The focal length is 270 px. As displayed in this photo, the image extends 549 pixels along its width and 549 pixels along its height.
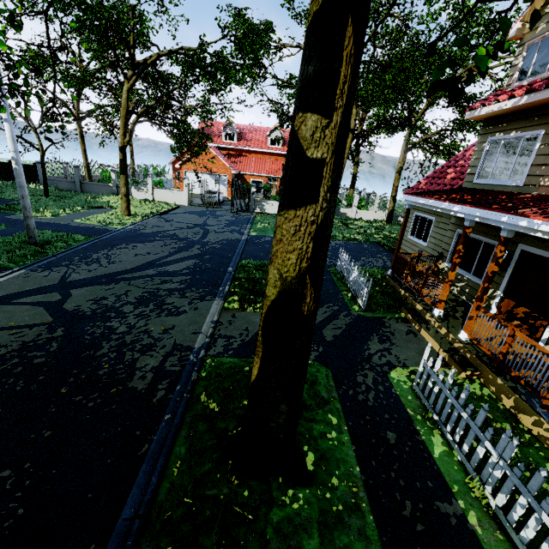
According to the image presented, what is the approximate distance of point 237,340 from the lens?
6.78m

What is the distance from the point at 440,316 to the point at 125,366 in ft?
26.7

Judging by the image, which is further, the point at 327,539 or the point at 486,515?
the point at 486,515

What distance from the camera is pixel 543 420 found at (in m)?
4.62

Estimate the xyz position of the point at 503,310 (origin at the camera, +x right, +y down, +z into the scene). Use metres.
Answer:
(6.56, 1.04, 7.85)

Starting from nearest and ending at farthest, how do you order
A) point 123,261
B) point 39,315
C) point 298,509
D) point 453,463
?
point 298,509 < point 453,463 < point 39,315 < point 123,261

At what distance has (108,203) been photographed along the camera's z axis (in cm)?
2144

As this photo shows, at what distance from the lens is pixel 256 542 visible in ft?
10.3

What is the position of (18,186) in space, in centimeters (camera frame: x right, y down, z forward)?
(-978, -336, 1048)

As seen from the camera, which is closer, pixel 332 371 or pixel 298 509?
pixel 298 509

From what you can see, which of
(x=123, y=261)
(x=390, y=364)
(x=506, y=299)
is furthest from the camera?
(x=123, y=261)

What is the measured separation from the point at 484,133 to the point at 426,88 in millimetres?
7608

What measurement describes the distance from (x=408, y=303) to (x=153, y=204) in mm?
22635

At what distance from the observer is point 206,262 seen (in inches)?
466

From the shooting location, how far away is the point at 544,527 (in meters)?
3.45

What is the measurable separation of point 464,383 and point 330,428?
337cm

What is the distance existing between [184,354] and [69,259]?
7.78m

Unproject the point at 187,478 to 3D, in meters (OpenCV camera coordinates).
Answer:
(-1.18, 2.77, 3.73)

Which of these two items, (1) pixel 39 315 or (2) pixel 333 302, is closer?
(1) pixel 39 315

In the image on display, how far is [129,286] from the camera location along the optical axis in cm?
893

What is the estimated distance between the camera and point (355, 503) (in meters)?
3.53

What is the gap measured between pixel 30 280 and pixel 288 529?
993 centimetres

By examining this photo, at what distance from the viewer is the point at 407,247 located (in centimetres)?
1509
